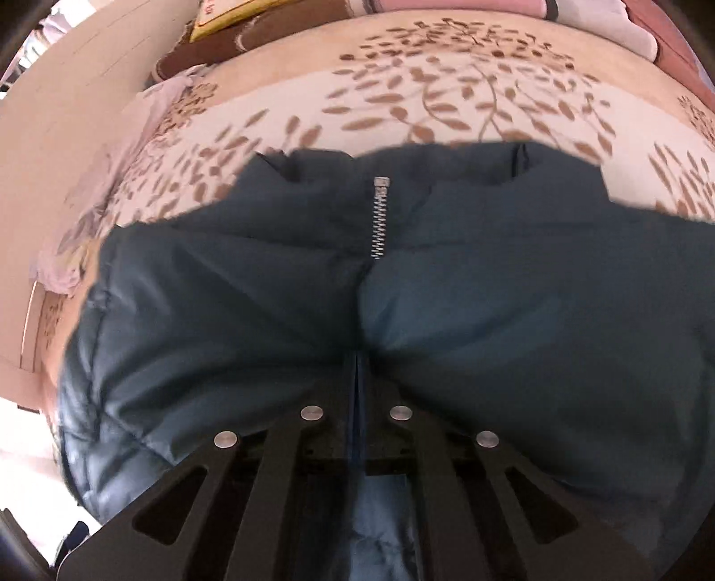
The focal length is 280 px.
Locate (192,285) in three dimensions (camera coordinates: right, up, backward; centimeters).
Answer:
(-8.0, 0.4, -11.8)

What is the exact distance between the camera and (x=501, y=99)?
18.4cm

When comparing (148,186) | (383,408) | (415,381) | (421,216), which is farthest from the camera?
(148,186)

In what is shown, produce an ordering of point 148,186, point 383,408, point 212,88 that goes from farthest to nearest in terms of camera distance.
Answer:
point 212,88
point 148,186
point 383,408

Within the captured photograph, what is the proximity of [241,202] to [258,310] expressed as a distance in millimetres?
75

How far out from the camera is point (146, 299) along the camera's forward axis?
11.5 cm

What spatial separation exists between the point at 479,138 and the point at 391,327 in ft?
0.555

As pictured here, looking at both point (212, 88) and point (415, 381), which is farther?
point (212, 88)

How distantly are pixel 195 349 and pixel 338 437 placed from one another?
82 mm

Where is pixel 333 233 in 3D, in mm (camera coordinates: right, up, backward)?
(-13, 32, -147)

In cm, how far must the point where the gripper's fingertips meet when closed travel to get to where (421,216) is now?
8.3

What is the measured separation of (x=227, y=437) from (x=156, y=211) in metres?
0.344

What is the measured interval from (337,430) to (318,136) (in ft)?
0.801

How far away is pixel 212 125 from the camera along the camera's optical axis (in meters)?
0.314

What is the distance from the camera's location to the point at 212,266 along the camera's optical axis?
0.400 ft

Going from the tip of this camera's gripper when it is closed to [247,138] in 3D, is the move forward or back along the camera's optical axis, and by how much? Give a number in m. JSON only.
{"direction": "forward", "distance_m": 0.134}

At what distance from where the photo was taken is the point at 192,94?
436 millimetres

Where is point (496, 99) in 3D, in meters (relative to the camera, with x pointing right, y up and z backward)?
(0.129, 0.180, -0.185)

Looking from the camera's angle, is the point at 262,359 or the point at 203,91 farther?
the point at 203,91

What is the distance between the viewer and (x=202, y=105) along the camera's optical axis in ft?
1.216

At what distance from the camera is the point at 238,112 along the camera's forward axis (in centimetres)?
30.0

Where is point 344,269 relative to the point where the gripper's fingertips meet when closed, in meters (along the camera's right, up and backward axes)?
(-0.007, 0.048, -0.001)

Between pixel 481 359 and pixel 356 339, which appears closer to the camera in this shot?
pixel 481 359

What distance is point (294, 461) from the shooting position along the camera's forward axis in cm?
5.8

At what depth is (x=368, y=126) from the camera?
0.212 m

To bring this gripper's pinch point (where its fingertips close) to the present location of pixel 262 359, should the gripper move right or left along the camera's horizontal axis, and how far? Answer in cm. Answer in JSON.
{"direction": "left", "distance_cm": 4.3}

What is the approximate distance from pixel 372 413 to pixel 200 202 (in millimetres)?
275
